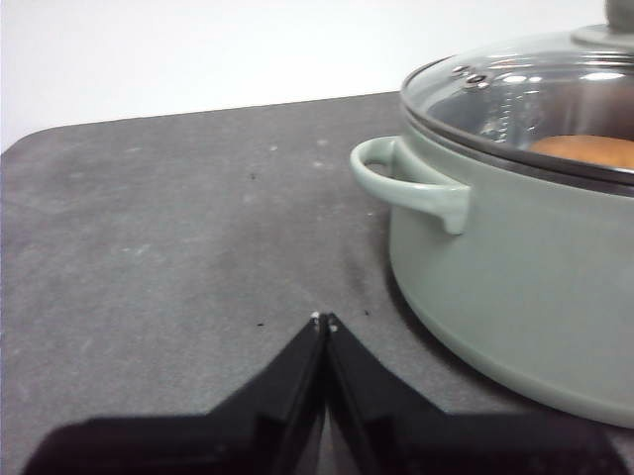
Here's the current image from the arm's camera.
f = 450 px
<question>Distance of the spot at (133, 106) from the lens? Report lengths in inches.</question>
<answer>28.2 inches</answer>
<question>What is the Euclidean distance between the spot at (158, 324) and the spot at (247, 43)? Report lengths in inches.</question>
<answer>20.7 inches</answer>
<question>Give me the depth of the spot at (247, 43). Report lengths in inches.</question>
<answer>27.4 inches</answer>
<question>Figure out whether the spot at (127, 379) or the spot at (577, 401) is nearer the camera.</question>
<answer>The spot at (577, 401)</answer>
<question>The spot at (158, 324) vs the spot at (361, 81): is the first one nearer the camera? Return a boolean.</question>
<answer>True</answer>
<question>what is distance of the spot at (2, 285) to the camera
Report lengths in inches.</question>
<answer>14.3 inches</answer>
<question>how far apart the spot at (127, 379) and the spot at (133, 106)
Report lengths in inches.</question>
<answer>22.1 inches</answer>
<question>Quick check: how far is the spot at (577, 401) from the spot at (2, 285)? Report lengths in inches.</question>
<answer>16.0 inches</answer>
